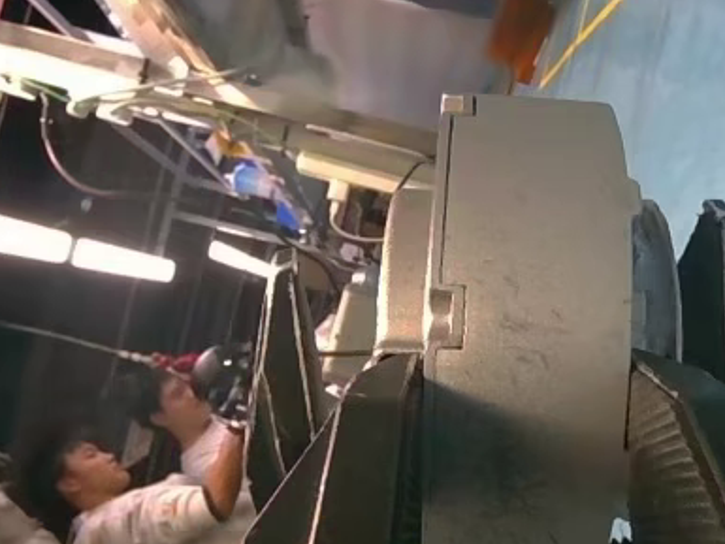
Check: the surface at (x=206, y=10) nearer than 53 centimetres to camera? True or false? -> False.
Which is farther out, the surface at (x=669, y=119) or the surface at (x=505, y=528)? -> The surface at (x=669, y=119).
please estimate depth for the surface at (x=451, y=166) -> 10 centimetres.
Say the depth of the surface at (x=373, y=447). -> 7 centimetres.
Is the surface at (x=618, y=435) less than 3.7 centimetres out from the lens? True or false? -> False.
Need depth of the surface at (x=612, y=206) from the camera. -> 9 centimetres.
